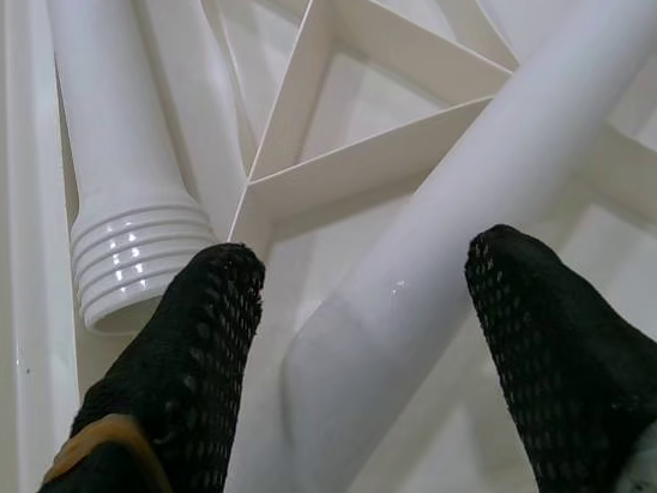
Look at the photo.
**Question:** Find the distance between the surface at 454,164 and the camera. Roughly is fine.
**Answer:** 5 inches

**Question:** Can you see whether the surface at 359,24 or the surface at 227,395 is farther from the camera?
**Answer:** the surface at 359,24

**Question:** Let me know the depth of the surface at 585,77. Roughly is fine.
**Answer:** 5 inches

